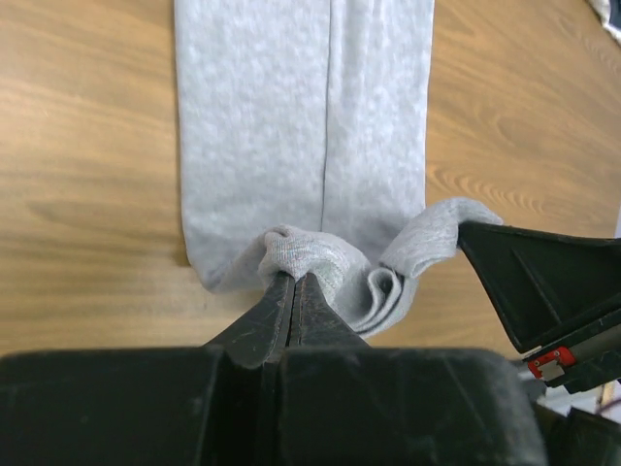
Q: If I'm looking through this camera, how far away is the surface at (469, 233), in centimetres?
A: About 21.8 centimetres from the camera.
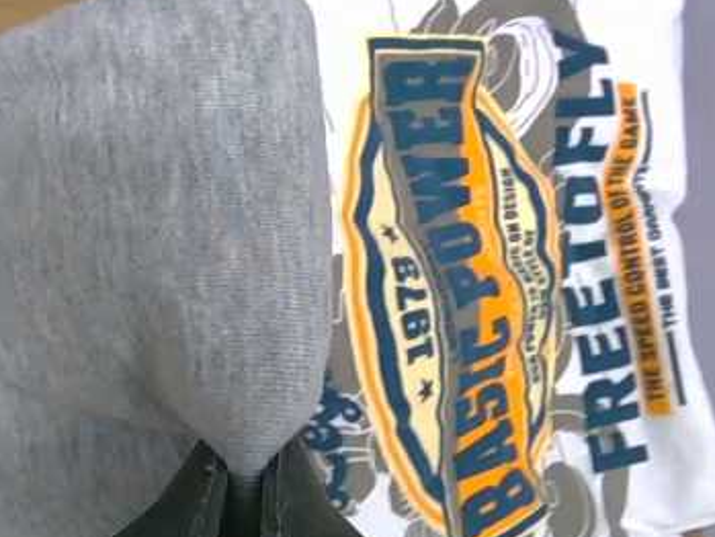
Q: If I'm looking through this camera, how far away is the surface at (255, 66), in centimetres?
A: About 13.4 centimetres from the camera.
